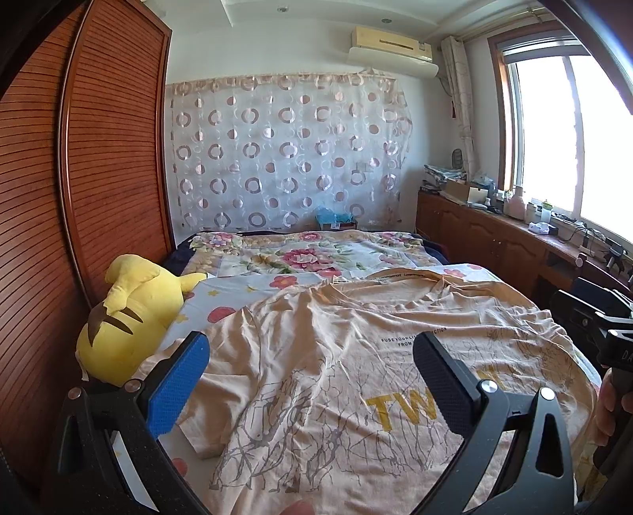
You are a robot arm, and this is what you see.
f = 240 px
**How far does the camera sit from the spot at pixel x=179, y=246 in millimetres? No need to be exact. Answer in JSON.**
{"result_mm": 1196}

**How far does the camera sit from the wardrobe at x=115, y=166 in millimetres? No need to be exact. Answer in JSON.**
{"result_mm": 665}

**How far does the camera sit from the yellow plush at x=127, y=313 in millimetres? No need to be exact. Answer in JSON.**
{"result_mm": 450}

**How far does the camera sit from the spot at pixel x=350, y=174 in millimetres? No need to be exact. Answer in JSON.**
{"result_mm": 2032}

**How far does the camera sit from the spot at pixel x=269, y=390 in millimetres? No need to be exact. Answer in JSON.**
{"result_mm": 226}

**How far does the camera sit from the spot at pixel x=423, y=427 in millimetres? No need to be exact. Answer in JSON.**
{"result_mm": 182}

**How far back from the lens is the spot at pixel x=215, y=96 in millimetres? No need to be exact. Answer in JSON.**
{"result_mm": 1609}

